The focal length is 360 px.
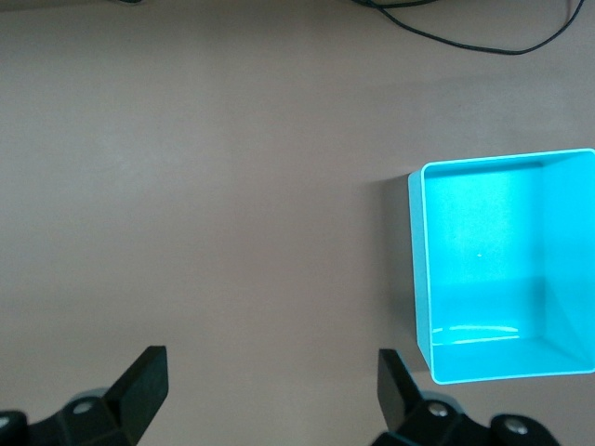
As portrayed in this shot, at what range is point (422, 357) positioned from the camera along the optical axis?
2.038 feet

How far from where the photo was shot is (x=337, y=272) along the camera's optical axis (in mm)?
606

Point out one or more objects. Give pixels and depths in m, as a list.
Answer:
- turquoise plastic bin (497, 269): 0.602 m

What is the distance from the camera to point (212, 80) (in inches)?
22.53

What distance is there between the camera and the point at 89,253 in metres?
0.607

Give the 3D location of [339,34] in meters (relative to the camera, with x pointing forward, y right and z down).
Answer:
(0.562, 0.063, -0.298)

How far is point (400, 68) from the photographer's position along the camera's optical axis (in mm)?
567

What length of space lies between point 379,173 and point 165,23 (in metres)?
0.415

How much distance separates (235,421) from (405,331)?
0.342 metres

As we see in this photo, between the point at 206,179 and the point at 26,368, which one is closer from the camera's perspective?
the point at 206,179

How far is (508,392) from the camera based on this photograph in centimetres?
62.6

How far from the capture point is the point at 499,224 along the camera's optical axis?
0.592 m

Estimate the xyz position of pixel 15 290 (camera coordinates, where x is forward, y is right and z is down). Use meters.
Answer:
(0.616, -0.492, 0.114)

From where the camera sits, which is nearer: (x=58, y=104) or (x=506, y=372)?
(x=506, y=372)

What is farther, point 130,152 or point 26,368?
point 26,368

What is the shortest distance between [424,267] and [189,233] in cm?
37.9

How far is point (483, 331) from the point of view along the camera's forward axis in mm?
615

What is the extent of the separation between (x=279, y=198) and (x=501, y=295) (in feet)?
1.350
